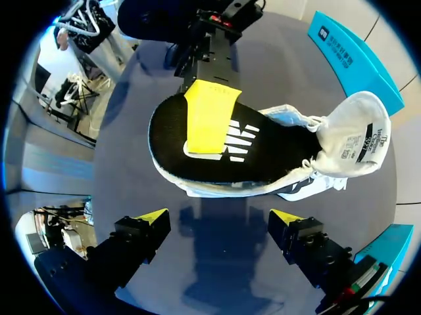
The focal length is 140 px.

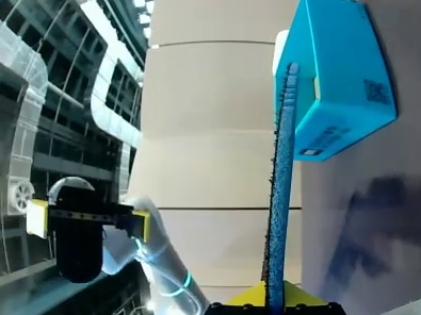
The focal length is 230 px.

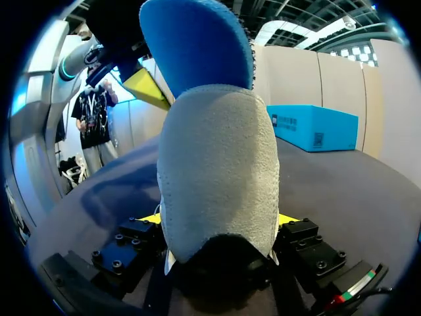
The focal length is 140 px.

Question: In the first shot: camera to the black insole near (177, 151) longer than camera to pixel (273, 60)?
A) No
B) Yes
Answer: A

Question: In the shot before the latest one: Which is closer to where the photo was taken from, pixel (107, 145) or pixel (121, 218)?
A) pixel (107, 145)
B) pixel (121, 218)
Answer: B

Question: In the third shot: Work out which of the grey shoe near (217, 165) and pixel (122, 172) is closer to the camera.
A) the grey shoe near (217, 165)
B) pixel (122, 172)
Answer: A

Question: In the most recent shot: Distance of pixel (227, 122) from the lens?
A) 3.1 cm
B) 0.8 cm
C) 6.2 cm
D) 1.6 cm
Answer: C

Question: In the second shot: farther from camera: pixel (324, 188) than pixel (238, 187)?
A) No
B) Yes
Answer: A

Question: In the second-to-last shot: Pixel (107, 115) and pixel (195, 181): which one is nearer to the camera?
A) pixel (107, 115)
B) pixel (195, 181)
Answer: B

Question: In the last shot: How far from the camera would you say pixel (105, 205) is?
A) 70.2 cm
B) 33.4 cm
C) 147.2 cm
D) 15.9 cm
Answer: D

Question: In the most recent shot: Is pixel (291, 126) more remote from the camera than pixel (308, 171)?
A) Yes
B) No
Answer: A

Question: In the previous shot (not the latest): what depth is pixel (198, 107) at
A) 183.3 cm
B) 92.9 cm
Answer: A

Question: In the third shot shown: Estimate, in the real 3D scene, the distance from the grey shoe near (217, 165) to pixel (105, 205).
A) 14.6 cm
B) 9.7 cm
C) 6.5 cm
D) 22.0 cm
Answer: D

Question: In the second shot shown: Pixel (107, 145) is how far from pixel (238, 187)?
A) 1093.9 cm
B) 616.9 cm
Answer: B

